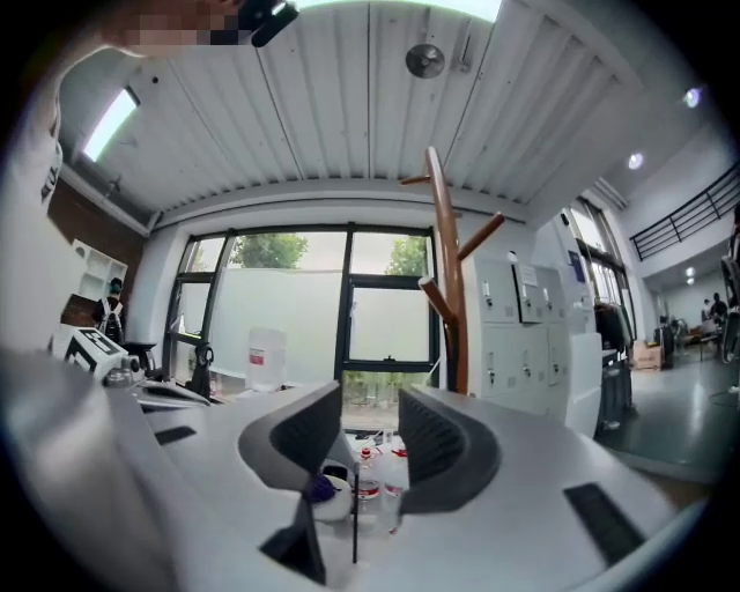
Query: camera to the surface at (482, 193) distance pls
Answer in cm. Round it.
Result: approx. 168 cm
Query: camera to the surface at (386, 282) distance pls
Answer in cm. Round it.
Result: approx. 172 cm
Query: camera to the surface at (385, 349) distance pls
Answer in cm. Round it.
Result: approx. 162 cm
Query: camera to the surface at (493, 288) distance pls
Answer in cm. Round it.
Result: approx. 100 cm
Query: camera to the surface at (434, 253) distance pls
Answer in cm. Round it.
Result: approx. 181 cm
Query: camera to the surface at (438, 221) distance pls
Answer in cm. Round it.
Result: approx. 29 cm
